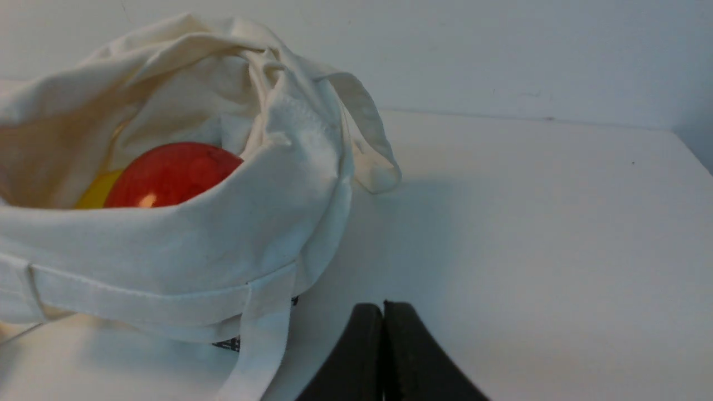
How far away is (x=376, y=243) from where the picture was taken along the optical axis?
38.2cm

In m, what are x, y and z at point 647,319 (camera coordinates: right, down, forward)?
(0.181, 0.071, 0.327)

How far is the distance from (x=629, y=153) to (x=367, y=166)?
0.282 meters

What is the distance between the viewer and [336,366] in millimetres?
87

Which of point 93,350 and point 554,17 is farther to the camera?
point 554,17

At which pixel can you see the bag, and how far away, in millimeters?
[223,234], 221 millimeters

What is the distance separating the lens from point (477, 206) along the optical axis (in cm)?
42.8

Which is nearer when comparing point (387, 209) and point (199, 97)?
point (199, 97)

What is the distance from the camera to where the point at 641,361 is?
0.980ft

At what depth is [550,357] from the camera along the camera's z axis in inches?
11.79

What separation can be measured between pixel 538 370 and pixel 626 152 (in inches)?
12.47

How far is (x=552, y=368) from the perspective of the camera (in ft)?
0.959

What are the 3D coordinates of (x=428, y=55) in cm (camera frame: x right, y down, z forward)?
(6.5, -16.4, 53.8)

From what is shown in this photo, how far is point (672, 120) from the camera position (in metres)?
0.555

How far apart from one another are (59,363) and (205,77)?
18.2 centimetres

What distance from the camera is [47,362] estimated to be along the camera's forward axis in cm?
28.4

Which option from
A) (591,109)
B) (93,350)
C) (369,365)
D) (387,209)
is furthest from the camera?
(591,109)

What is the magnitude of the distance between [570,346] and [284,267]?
18.1 centimetres
